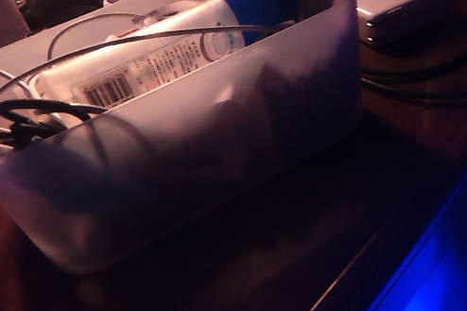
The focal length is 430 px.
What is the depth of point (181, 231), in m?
0.250
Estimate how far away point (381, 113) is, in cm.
29.2
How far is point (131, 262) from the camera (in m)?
0.242
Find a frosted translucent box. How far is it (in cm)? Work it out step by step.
Location: (231, 134)
Edge pixels: (19, 225), (357, 59)
Apparent size = sqrt((357 - 19)**2 + (225 - 59)**2) = 377 px
Real size ~ 20.5 cm
Depth = focal length * real size / apparent size = 430 * 20.5 / 377 = 23.4 cm
